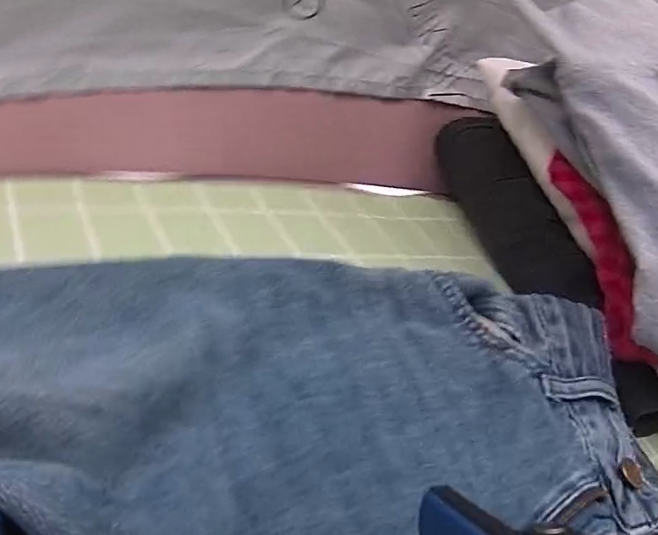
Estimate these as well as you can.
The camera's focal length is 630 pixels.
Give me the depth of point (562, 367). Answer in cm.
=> 32.0 centimeters
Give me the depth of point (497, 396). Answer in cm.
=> 28.1 centimeters
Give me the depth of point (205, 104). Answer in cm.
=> 40.3 centimeters
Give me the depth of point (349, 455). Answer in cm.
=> 22.5 centimeters
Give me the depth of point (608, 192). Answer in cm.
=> 32.2 centimeters
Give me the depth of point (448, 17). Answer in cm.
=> 47.2 centimeters
